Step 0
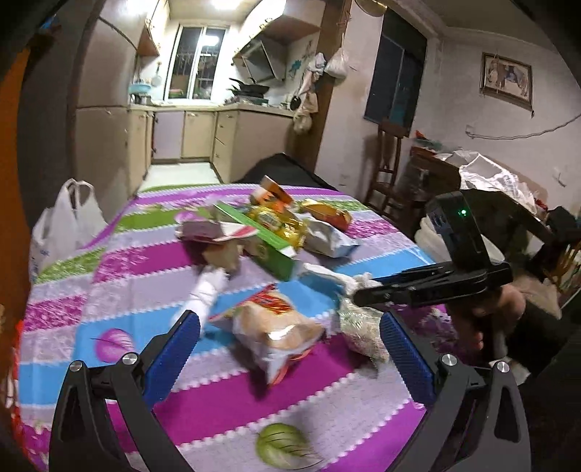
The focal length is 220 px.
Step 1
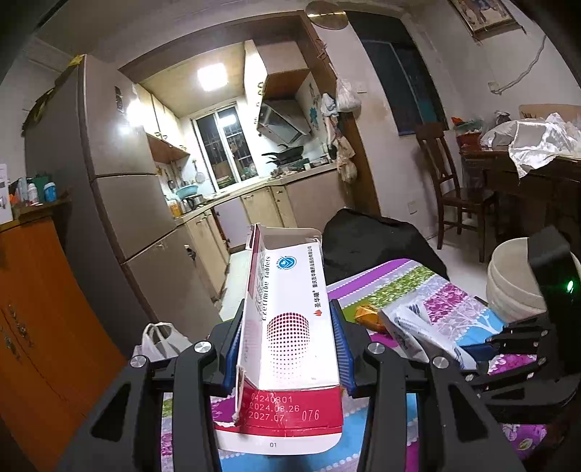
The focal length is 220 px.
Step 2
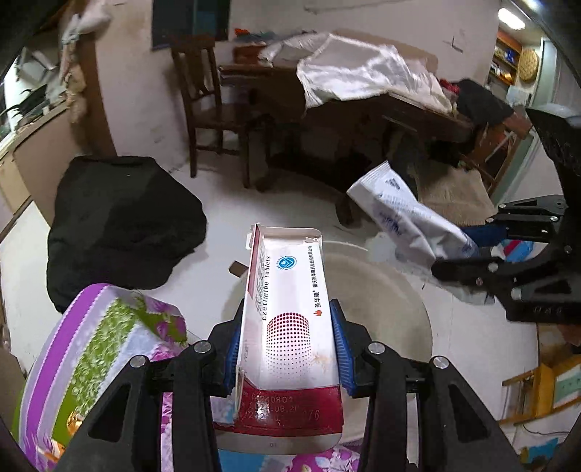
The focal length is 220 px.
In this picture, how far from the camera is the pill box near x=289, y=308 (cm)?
The camera is 11.1 centimeters from the pill box near x=289, y=308.
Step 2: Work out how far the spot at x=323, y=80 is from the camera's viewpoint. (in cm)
42.2 centimeters or so.
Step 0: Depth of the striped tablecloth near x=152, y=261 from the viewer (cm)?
I'd estimate 24.3 centimeters.
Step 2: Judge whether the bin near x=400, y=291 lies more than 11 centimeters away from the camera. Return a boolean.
True
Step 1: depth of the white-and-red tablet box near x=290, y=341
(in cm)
9.6 centimeters, roughly.
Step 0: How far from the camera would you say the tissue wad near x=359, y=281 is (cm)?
It's roughly 23.4 centimeters from the lens.
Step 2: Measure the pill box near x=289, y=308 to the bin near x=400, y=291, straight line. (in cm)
~20.2 centimeters
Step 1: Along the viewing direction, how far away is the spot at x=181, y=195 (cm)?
The spot at x=181, y=195 sits about 283.9 centimeters away.
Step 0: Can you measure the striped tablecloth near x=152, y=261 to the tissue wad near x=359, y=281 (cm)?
Looks like 25.2 centimeters.
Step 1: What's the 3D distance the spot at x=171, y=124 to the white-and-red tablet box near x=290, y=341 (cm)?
It comes to 312.7 centimeters.
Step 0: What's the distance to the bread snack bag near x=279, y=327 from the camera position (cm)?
Close to 15.1 centimeters.
